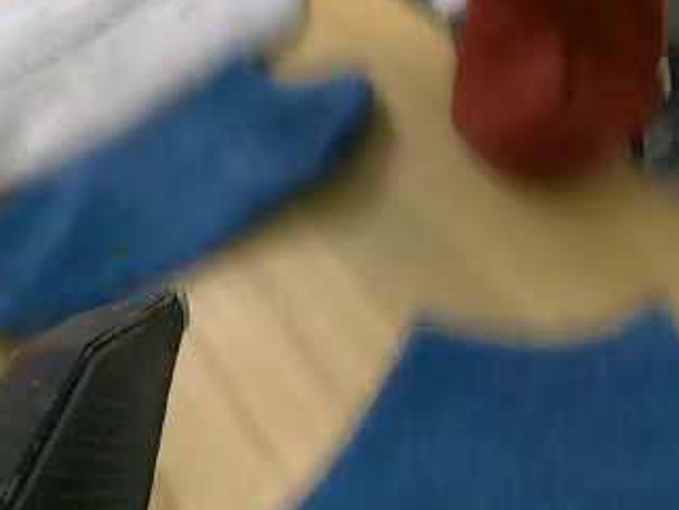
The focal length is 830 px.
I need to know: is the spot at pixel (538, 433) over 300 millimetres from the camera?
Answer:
Nope.
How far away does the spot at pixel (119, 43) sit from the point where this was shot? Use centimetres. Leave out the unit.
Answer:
39.1
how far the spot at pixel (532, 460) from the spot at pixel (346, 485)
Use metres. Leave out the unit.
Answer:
0.053
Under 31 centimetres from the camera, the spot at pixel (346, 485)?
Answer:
Yep.
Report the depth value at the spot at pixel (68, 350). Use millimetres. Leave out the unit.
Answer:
80
